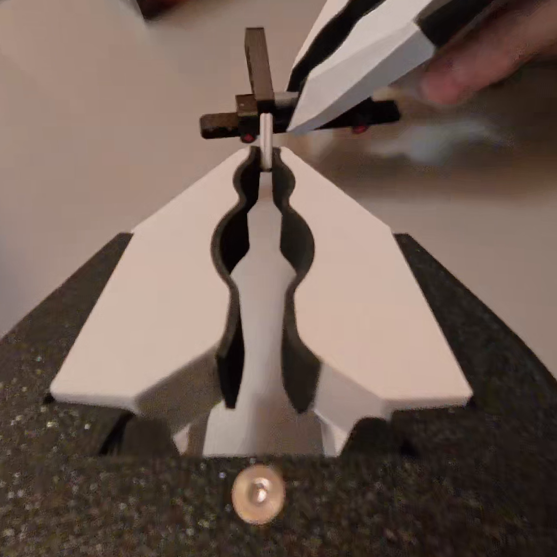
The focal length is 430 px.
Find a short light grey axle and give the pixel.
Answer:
(266, 139)

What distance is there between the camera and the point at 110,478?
56mm

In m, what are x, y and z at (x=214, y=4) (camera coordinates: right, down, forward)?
(-0.044, -0.189, 0.262)

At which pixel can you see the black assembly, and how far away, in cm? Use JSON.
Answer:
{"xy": [257, 75], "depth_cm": 16.2}

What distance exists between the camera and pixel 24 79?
25.5 centimetres

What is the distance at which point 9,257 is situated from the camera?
0.211 m

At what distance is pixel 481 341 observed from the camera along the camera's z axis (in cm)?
7.8

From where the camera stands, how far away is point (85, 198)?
0.219m

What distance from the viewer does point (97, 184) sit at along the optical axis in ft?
0.727

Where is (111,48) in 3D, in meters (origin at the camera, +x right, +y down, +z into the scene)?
(-0.112, -0.154, 0.258)

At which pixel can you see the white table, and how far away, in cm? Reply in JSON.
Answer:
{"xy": [27, 103], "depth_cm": 24.7}

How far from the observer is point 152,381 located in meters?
0.069

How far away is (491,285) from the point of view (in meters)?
0.184
